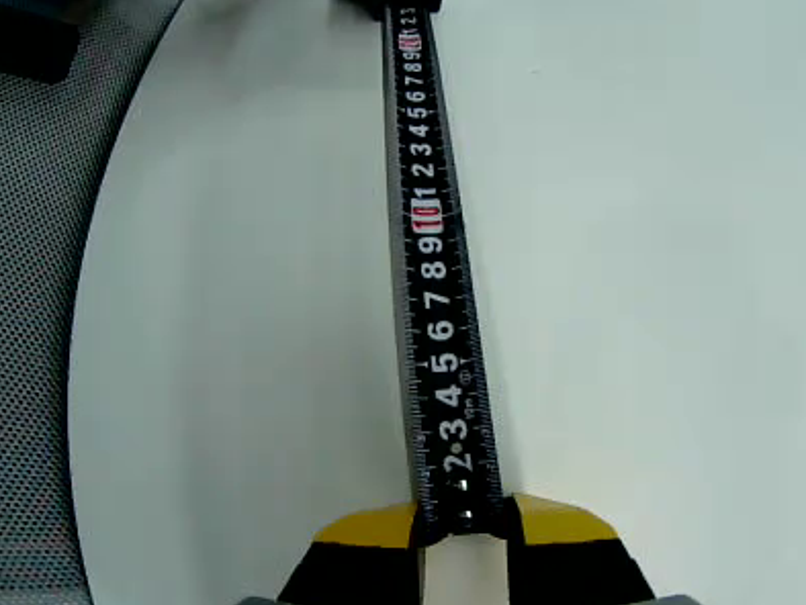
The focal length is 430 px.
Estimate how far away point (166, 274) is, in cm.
16.0
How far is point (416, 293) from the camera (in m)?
0.130
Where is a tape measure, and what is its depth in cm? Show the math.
Pixel: (444, 379)
Edge pixels: (396, 276), (469, 266)
Span in the image = √((469 - 396)² + (276 - 266)²) = 74 px
Real span ≈ 2.3 cm
Depth = focal length × real span / span in the image = 430 × 2.3 / 74 = 13.4 cm
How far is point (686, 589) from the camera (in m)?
0.110
